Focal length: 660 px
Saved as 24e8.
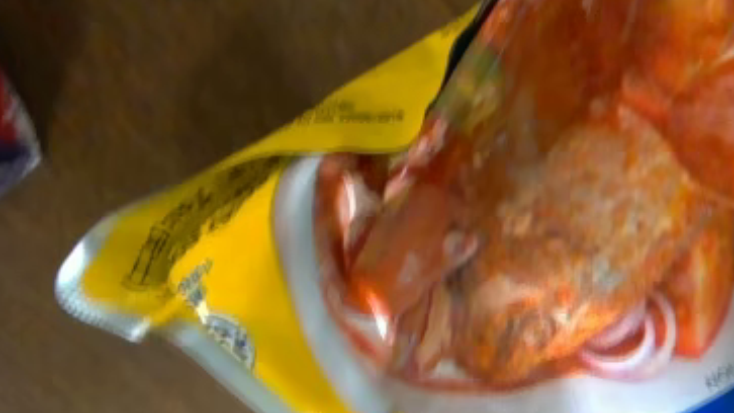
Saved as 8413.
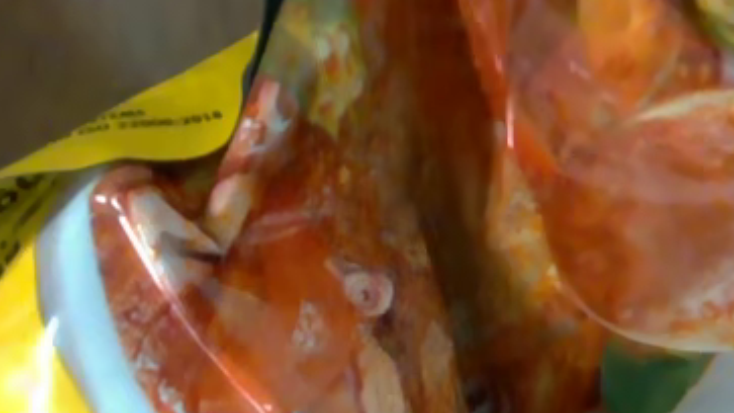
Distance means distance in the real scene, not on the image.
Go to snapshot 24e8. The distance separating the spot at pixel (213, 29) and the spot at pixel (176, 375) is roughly 2.7 inches.
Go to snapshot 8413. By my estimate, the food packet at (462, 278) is 3.4 inches from the camera.
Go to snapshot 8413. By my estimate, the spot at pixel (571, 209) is 3.4 inches from the camera.
